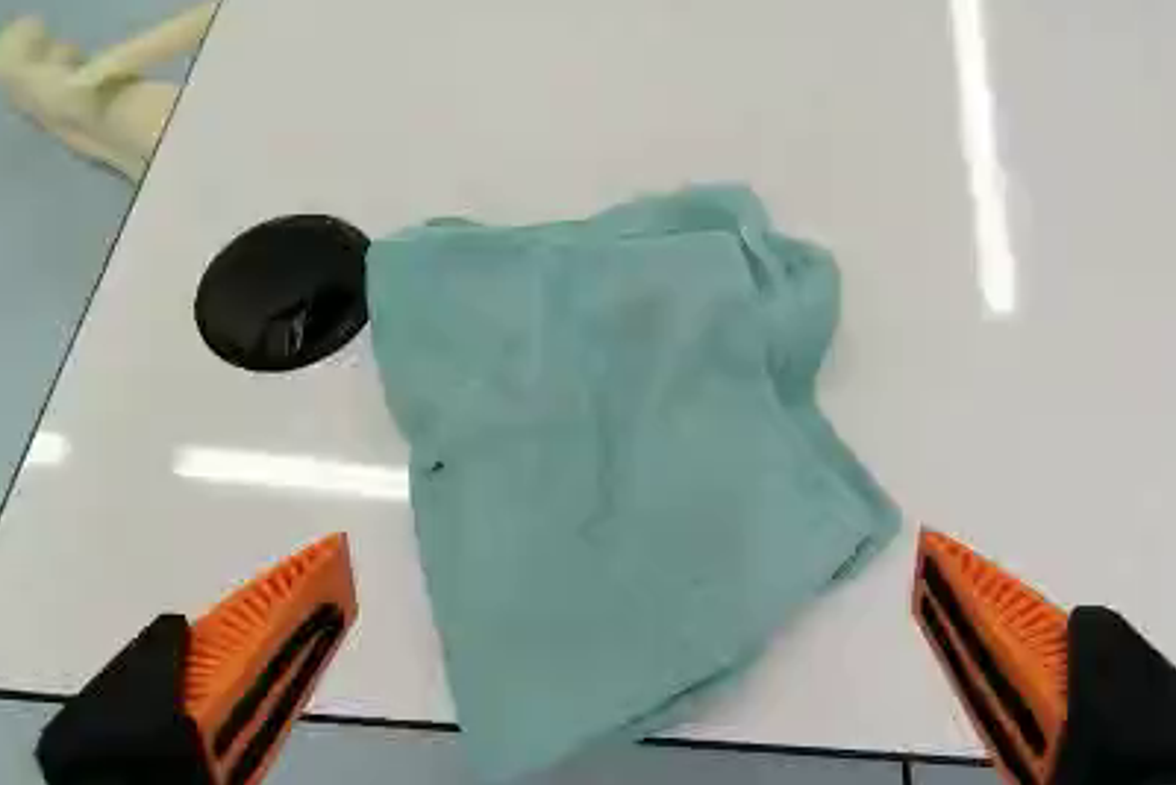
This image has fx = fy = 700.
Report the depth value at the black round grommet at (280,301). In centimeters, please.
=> Roughly 33.7 centimeters.
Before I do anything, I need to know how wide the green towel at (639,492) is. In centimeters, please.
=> Roughly 16.6 centimeters.
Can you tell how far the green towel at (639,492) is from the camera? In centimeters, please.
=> Roughly 25.9 centimeters.
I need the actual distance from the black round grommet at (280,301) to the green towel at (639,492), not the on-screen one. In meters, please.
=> Roughly 0.205 meters.
